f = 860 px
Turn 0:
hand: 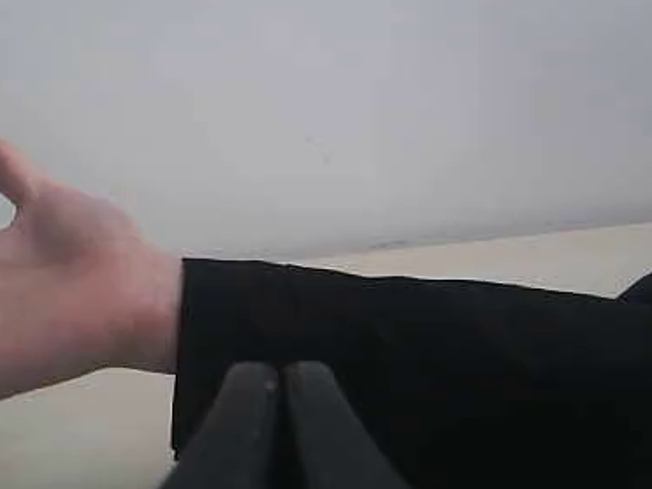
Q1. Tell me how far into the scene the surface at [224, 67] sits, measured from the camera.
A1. Its depth is about 66.2 cm.

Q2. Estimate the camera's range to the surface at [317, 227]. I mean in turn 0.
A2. Roughly 73.7 cm.

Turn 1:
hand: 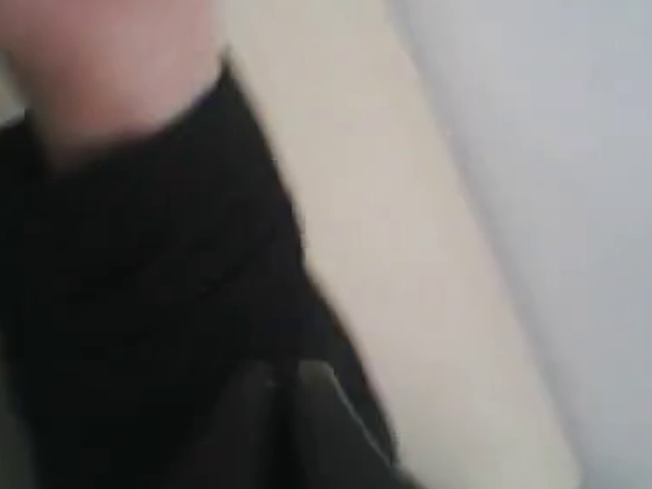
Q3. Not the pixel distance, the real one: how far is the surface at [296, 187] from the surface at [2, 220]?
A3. The distance is about 23.5 cm.

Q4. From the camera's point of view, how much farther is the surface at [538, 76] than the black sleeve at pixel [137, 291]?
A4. Roughly 33.2 cm farther from the camera.

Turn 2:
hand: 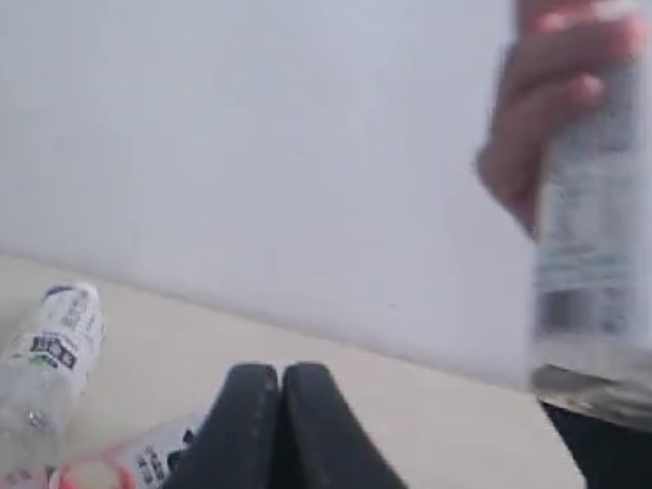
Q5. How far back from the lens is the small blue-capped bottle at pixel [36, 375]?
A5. 57.9 cm, roughly.

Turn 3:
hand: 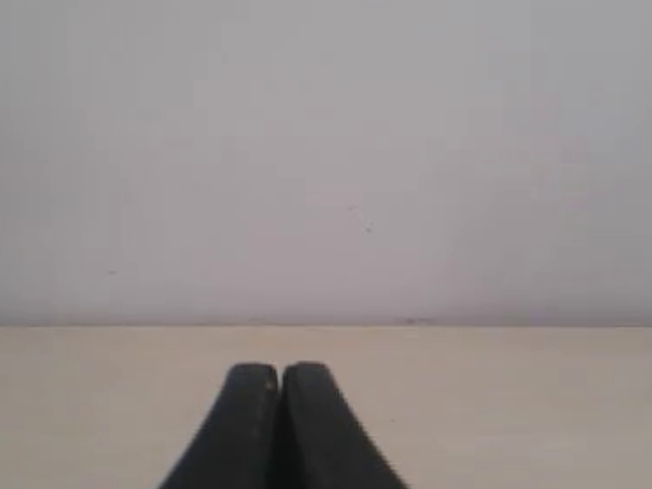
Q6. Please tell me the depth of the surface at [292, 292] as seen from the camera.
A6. The depth is 73.7 cm.

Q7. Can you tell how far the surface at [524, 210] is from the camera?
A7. The depth is 72.6 cm.

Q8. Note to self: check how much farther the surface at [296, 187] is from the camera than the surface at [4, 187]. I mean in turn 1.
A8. Approximately 22.4 cm.

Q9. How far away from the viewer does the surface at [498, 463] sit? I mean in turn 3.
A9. Roughly 55.6 cm from the viewpoint.

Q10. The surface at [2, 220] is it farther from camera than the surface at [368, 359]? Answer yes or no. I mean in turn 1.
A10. No

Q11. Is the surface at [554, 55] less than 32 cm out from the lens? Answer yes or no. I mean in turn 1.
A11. No

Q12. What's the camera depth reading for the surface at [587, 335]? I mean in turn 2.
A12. Estimated at 21.8 cm.

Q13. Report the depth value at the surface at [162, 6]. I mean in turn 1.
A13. Its depth is about 18.2 cm.

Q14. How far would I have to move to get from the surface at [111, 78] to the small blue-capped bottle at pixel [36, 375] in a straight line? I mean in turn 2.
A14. Close to 28.2 cm.

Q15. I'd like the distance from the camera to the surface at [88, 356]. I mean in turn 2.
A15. I'd estimate 64.2 cm.

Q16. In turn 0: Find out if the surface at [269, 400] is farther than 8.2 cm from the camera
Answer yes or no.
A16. Yes

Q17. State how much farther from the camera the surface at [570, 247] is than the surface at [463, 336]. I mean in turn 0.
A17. Close to 38.7 cm.

